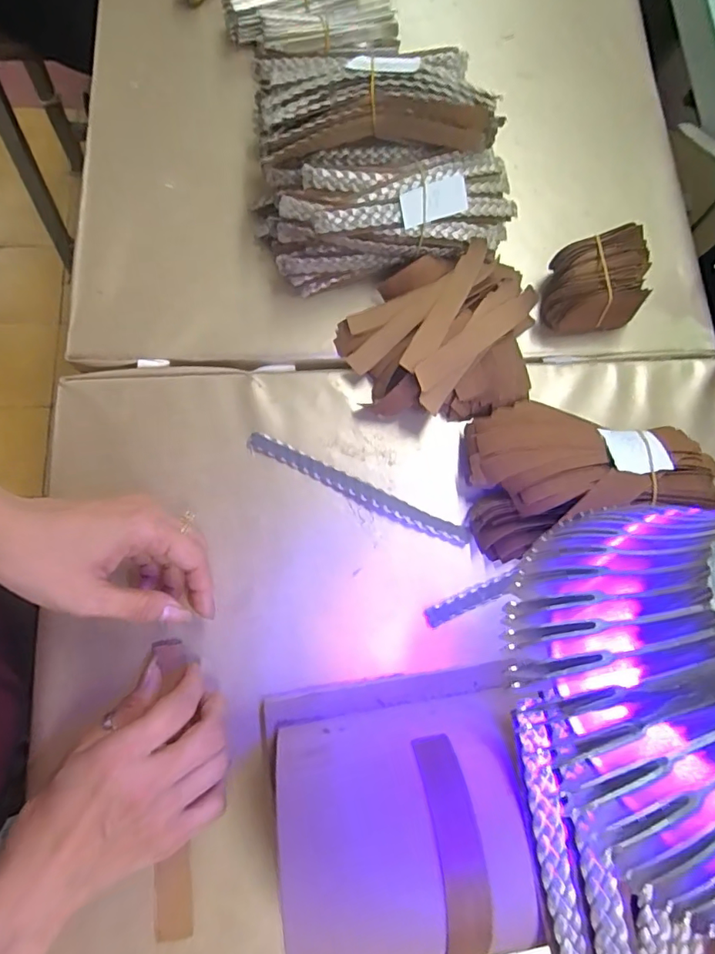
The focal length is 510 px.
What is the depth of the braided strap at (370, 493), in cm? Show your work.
Edge pixels: (247, 441), (469, 543)
Actual size ≈ 17.6 cm
Size in pixels = √((469 − 247)² + (543 − 441)²) = 244 px
Depth = focal length × actual size / size in pixels = 510 × 17.6 / 244 = 36.8 cm
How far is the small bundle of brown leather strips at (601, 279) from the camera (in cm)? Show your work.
Edge pixels: (594, 236), (594, 333)
Actual size ≈ 7.6 cm
Size in pixels = 333 − 236 = 97 px
Depth = focal length × actual size / size in pixels = 510 × 7.6 / 97 = 40.0 cm
